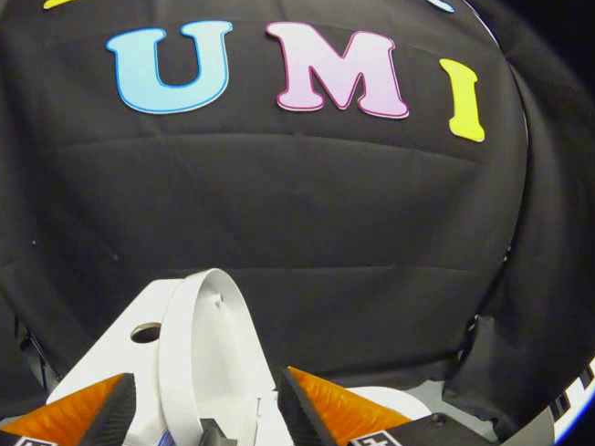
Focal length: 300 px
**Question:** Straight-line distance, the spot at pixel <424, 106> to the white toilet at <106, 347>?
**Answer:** 943 mm.

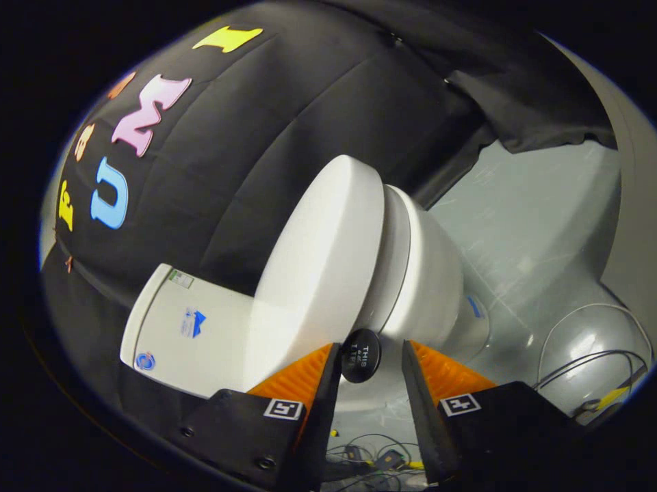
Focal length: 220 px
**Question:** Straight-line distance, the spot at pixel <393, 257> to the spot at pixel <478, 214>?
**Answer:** 530 mm.

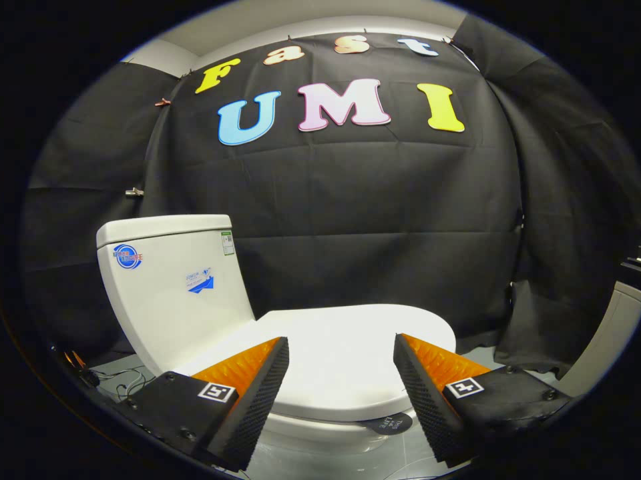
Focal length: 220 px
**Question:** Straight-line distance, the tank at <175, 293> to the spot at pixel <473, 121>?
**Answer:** 1162 mm.

